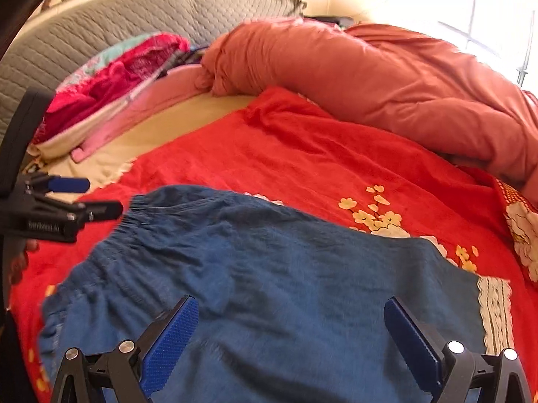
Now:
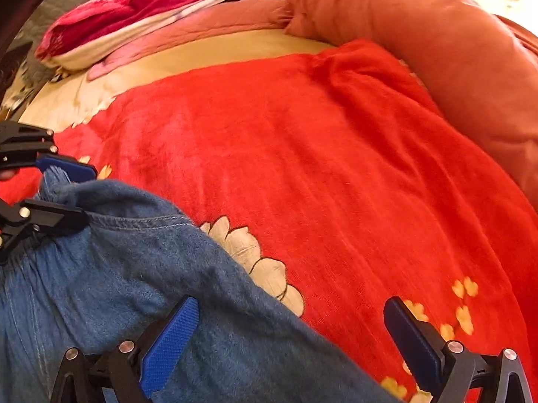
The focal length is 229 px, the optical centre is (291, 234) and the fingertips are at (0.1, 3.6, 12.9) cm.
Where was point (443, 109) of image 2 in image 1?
[331, 112]
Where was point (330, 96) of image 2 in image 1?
[266, 131]
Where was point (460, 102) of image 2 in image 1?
[339, 103]
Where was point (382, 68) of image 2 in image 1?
[290, 103]
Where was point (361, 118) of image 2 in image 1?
[287, 137]
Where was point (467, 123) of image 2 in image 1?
[347, 113]
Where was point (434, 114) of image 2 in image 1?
[325, 118]
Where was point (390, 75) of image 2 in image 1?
[296, 106]
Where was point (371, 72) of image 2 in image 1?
[285, 109]
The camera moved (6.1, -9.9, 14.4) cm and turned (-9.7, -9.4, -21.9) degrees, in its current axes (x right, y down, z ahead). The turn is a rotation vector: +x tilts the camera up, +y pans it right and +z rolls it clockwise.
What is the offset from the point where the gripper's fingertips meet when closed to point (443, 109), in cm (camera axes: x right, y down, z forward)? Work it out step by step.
Same point in image 1: (331, 112)
Lens distortion: too large to triangulate
Depth: about 19.3 cm
Right of the camera: about 17.8 cm
Down from the camera: about -14.7 cm
Offset = (right, down, depth) - fingertips = (17.8, -14.7, 19.3) - (0.1, 3.6, 12.9) = (17.7, -18.3, 6.4) cm
Is that point where the fingertips would close? no
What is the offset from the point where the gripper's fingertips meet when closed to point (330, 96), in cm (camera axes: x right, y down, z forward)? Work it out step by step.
Same point in image 1: (266, 131)
Lens distortion: too large to triangulate
Depth: about 21.9 cm
Right of the camera: about 4.3 cm
Down from the camera: about -15.5 cm
Offset = (right, down, depth) - fingertips = (4.3, -15.5, 21.9) - (0.1, 3.6, 12.9) = (4.2, -19.1, 9.0) cm
Is that point where the fingertips would close? no
